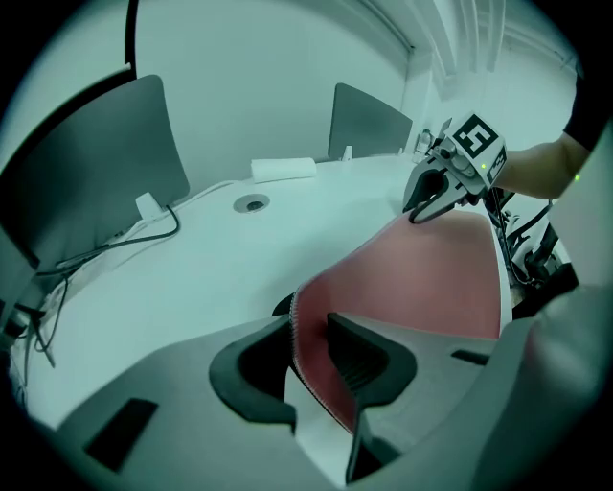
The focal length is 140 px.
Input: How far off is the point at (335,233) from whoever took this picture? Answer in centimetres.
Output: 20.8 cm.
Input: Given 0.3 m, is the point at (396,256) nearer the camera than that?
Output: Yes.
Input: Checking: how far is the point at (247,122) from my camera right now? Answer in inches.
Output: 11.0 in.
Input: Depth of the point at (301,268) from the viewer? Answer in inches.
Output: 6.5 in.
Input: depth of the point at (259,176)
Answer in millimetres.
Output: 300 mm.
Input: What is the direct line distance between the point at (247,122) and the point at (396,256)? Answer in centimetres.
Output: 42.5 cm.
